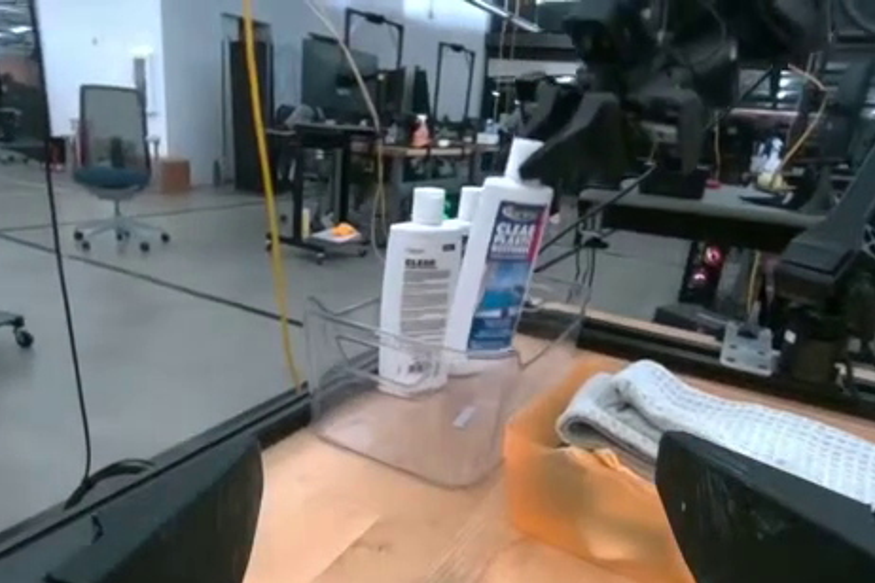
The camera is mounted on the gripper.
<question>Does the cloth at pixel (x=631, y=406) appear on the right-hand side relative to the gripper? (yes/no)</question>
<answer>Yes.</answer>
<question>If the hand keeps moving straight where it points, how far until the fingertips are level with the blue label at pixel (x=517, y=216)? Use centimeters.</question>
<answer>36.9 centimeters.</answer>
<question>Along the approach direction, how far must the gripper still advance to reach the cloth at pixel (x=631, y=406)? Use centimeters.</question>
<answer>27.3 centimeters.</answer>
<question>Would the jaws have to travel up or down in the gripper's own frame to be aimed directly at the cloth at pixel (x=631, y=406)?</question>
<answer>Down.</answer>
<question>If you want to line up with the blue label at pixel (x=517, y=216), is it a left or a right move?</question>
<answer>Right.</answer>
